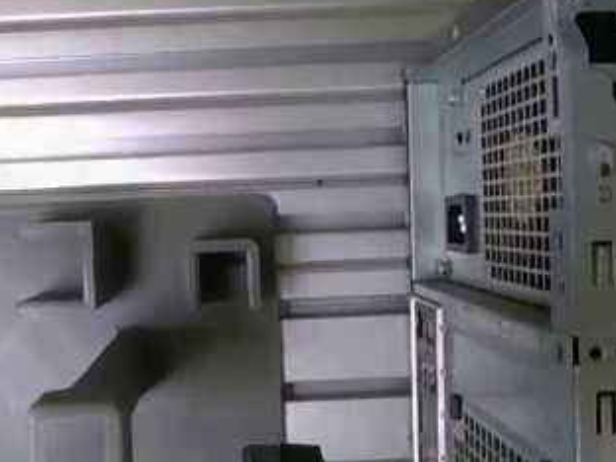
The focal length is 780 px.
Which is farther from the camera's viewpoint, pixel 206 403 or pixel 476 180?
pixel 206 403

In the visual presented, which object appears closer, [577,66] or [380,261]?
[577,66]

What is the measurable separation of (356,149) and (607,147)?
174 millimetres

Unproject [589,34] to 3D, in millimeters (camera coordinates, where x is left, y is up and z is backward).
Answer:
(-71, 50, -208)

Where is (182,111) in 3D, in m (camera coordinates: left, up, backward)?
(0.059, 0.056, -0.363)

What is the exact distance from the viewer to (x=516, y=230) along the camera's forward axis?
27.9 centimetres

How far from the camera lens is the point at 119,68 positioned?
359 mm

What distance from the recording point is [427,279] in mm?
362

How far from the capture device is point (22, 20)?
1.161ft

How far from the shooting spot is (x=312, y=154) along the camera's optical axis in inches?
14.55

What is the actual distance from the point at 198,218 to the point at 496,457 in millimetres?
168

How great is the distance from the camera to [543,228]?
0.254 m

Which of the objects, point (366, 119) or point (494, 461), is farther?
point (366, 119)

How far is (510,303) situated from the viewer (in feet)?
0.911

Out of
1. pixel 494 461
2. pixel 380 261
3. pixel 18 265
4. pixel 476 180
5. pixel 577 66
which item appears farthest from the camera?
pixel 380 261

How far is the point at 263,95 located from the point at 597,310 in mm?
204

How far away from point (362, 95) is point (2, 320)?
7.79 inches

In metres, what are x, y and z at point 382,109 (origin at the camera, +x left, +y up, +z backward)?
(-0.034, 0.057, -0.372)

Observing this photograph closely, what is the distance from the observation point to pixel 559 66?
20.7cm

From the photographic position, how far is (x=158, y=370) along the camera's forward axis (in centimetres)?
35.8

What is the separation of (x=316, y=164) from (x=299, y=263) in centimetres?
4.7

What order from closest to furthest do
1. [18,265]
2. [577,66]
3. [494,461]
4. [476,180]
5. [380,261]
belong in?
[577,66] → [494,461] → [476,180] → [18,265] → [380,261]

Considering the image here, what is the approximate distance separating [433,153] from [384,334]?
88 millimetres
